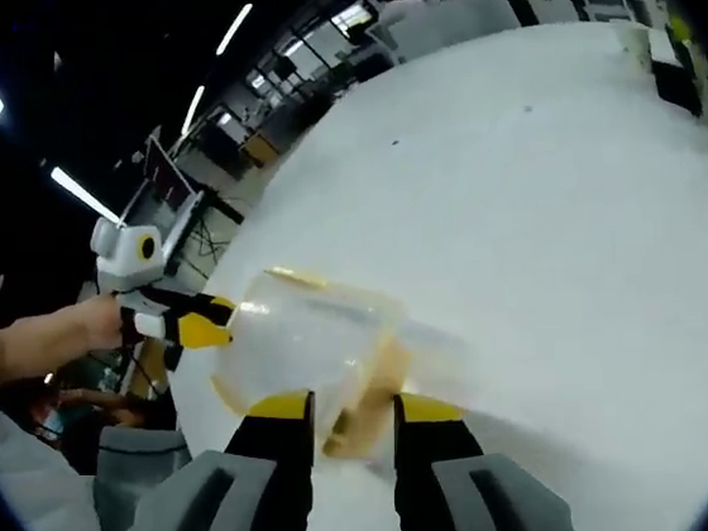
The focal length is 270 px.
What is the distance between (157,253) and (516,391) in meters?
0.343

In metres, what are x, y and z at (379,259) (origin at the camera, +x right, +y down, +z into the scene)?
(0.026, -0.006, 0.265)

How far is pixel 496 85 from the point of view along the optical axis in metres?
0.311

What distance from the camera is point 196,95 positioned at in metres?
4.127

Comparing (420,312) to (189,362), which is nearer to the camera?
(420,312)

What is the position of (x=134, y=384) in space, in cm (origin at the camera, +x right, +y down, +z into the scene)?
(-176.0, 93.4, 144.1)

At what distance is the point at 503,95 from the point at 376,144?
235mm

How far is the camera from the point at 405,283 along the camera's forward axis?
0.228 m

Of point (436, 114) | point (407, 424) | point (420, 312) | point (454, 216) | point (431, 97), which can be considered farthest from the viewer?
point (431, 97)

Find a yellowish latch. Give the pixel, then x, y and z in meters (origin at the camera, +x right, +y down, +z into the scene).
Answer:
(363, 406), at (0.005, 0.068, 0.116)

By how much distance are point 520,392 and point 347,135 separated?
0.593 m

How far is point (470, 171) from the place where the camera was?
249 mm

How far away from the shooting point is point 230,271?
0.560m

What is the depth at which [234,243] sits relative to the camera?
26.23 inches

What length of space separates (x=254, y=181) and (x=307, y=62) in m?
2.584

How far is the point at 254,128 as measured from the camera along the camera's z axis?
4.804m

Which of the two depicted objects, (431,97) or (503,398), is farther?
(431,97)

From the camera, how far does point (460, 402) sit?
14.3 cm
